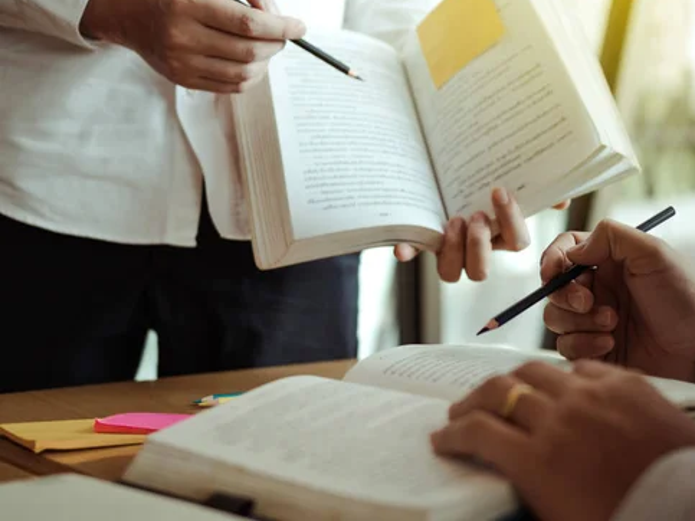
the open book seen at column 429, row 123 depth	112.7 cm
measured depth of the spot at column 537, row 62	104.9 cm
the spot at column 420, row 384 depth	86.2 cm
